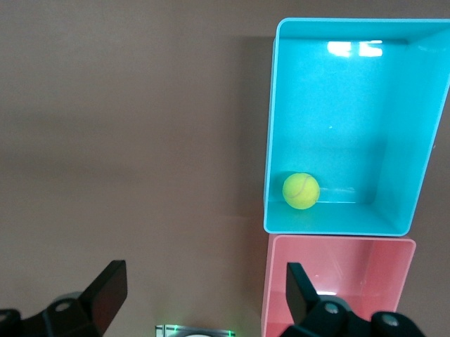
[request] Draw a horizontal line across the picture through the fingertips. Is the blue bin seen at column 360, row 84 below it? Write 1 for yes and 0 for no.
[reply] 0
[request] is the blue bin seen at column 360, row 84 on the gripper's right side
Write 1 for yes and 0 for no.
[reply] 1
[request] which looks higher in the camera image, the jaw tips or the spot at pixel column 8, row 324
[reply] the jaw tips
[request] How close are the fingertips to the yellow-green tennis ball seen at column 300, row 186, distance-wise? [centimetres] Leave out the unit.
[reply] 34.3
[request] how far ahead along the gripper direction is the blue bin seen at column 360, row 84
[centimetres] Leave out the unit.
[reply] 32.1
